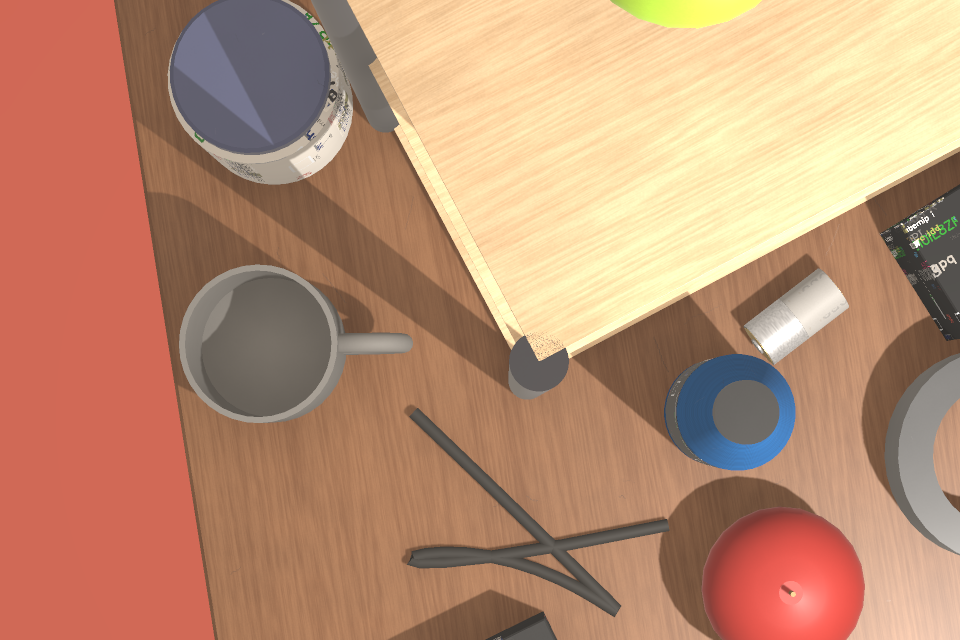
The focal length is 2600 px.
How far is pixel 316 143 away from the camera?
50.46 inches

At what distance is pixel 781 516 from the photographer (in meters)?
1.32

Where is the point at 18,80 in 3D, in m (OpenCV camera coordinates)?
(-0.378, -0.196, 2.135)

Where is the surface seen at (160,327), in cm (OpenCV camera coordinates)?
(-26.1, 0.6, 212.6)

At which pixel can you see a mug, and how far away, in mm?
(269, 344), 1374 mm

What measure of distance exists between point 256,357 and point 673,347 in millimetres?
220

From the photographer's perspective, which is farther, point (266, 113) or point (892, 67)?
point (266, 113)

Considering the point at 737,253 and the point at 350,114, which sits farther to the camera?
the point at 350,114

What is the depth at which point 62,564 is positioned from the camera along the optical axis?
212.0cm

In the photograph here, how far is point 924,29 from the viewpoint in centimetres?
87.0

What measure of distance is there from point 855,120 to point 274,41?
439 mm

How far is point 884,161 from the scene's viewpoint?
2.850ft

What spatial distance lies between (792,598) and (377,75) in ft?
1.18

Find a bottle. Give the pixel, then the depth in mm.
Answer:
(730,412), 1204 mm

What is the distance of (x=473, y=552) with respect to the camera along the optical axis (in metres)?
1.37

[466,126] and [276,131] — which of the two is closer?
[466,126]

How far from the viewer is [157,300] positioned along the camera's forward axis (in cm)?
212.7

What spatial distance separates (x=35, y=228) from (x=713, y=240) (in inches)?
52.67

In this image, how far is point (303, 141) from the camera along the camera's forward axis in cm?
125.7
